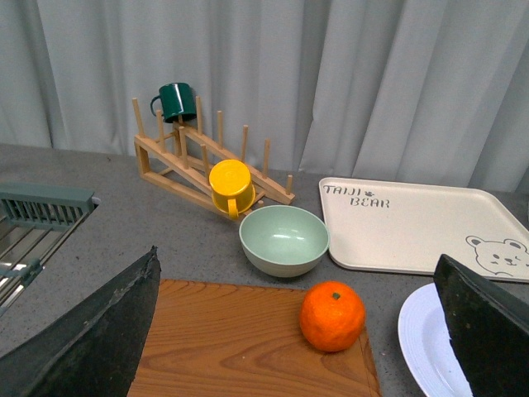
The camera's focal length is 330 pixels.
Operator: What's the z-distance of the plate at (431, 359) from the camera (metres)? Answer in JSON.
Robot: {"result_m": 0.382}
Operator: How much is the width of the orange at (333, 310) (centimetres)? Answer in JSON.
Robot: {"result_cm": 7.4}
